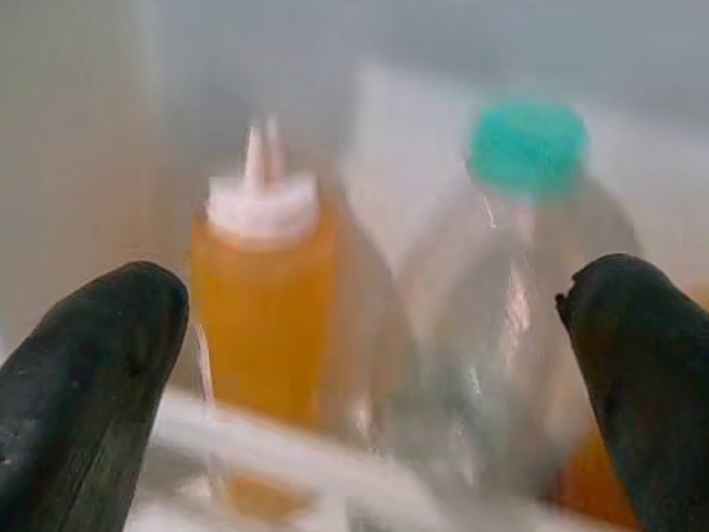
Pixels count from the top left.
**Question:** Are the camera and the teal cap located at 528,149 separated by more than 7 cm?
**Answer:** yep

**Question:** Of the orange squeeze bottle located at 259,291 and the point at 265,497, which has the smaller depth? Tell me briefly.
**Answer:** the orange squeeze bottle located at 259,291

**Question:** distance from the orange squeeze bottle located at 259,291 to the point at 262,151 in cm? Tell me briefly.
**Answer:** approx 4.4 cm

